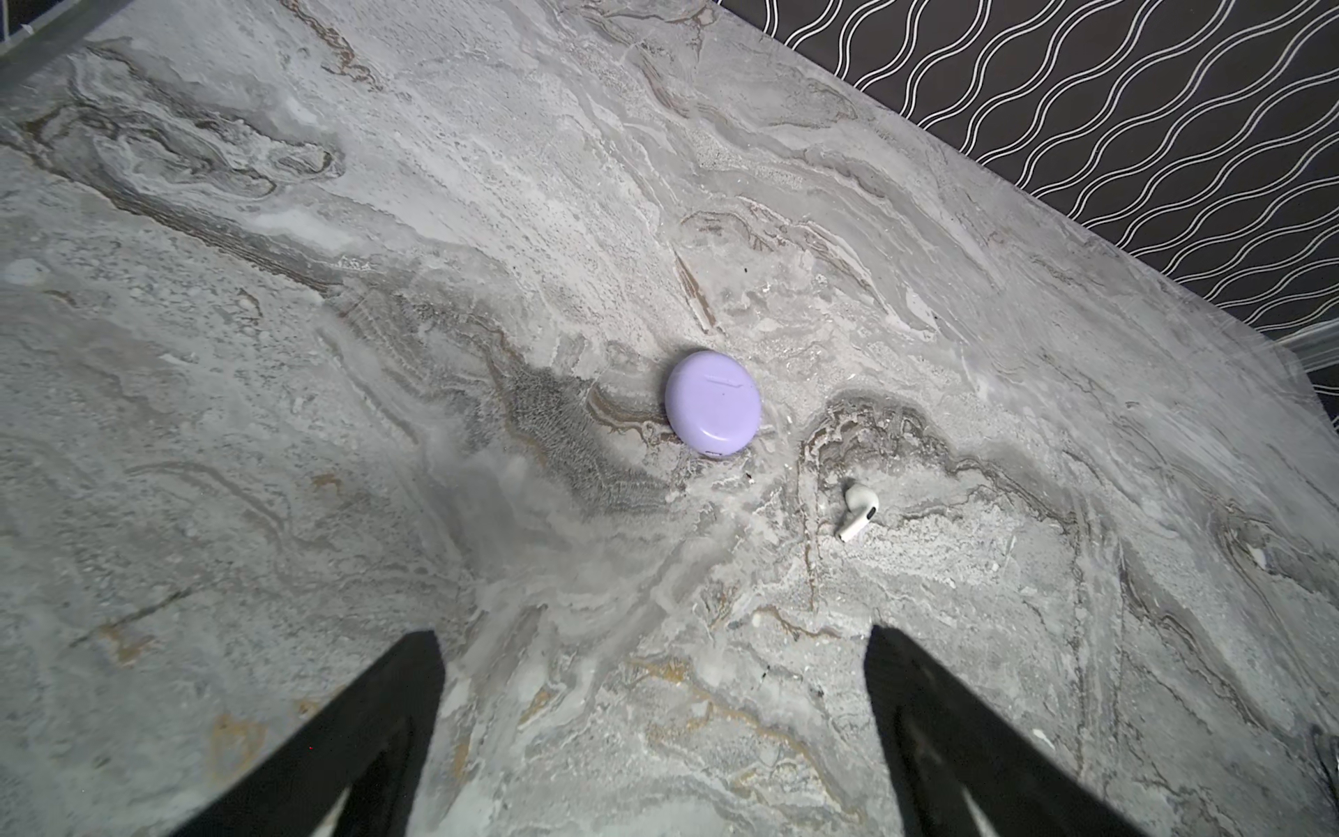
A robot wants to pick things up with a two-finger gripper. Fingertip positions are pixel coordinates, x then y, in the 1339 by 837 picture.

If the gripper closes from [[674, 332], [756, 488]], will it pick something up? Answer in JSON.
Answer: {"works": true}

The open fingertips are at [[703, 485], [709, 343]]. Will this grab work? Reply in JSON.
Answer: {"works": true}

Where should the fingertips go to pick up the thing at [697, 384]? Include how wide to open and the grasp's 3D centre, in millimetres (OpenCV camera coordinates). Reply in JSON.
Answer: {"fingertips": [[661, 354], [750, 468]], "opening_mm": 70, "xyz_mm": [24, 9, 238]}

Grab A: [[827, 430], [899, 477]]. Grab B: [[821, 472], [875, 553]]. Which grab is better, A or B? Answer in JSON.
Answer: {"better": "B", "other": "misses"}

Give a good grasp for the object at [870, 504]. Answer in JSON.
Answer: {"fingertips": [[822, 490], [882, 534]]}

